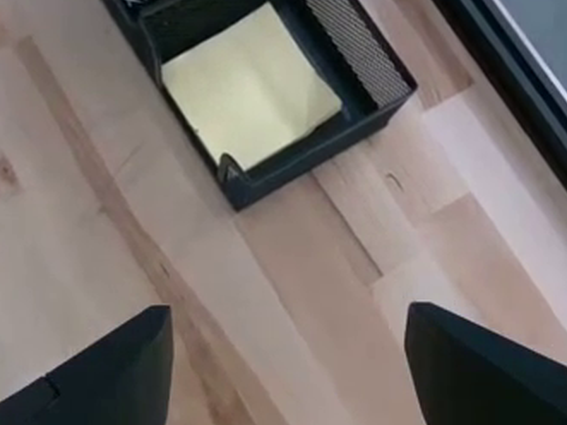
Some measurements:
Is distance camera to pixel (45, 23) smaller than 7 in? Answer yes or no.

no

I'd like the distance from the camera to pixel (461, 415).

Looks like 8.6 cm.

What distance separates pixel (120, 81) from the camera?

About 31.5 cm from the camera.

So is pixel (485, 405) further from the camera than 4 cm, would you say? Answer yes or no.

yes

